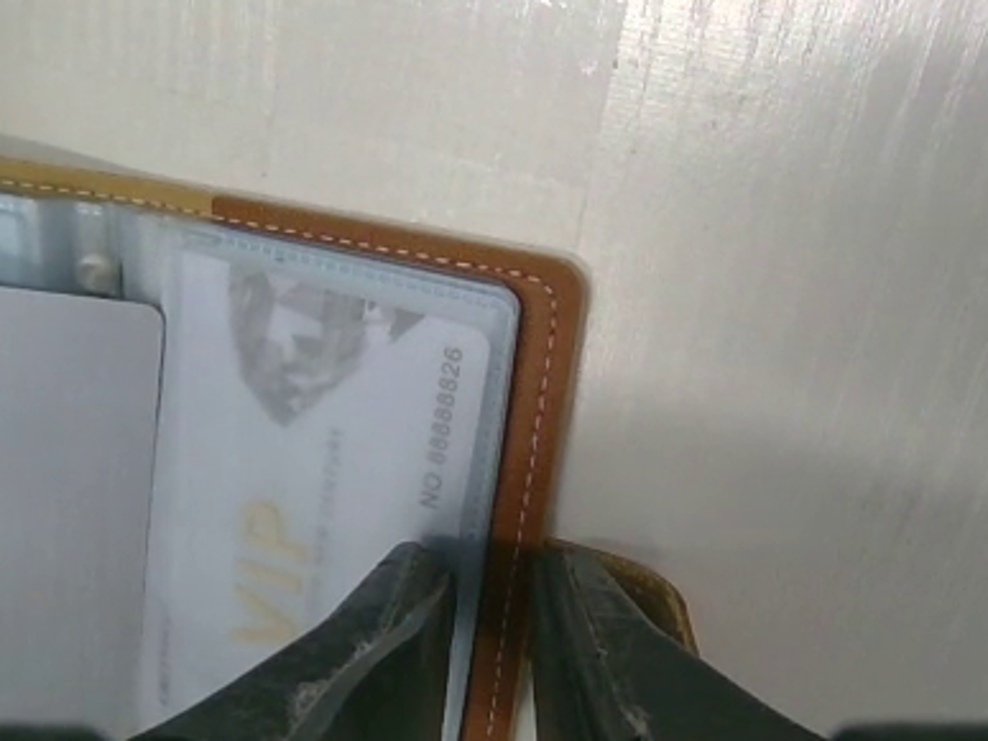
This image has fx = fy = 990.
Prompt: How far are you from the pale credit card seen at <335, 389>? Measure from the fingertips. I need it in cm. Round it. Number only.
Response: 4

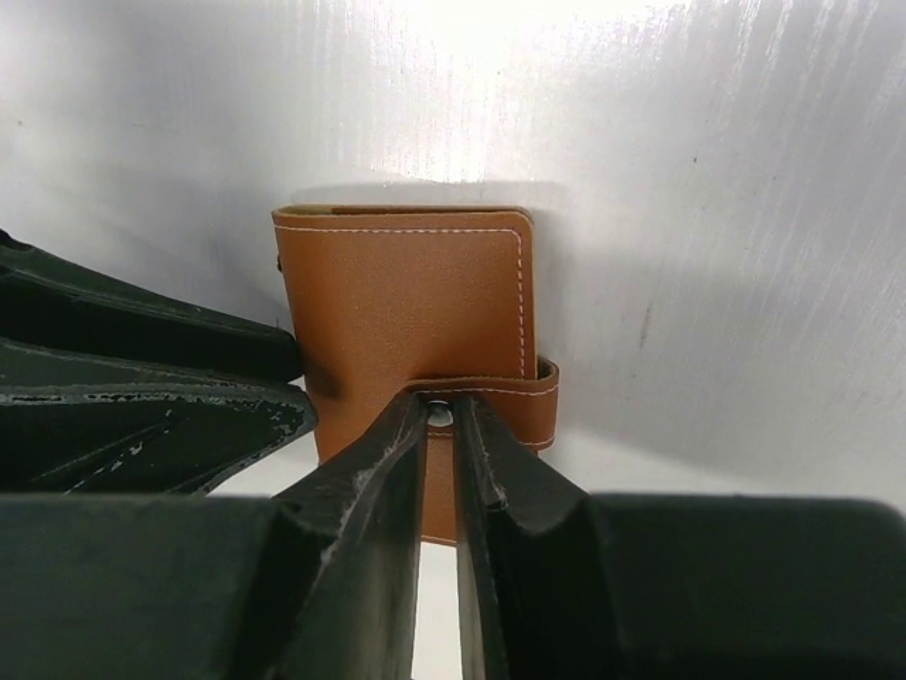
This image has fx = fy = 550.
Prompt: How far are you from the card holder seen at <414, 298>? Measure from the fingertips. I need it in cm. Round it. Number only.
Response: 3

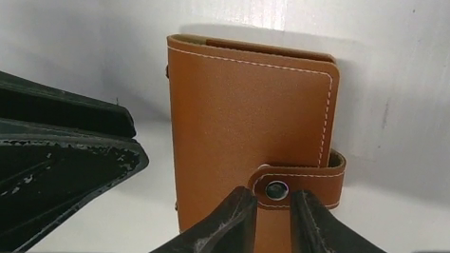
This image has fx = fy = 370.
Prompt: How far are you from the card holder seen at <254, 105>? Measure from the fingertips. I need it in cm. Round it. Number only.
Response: 4

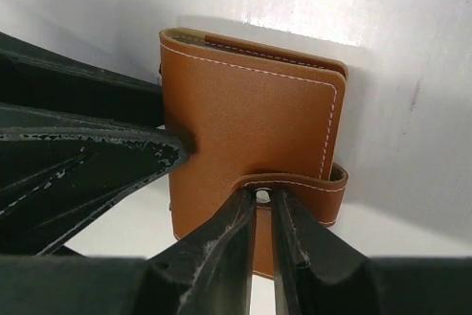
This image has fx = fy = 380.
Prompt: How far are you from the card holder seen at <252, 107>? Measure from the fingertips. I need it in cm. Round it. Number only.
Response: 3

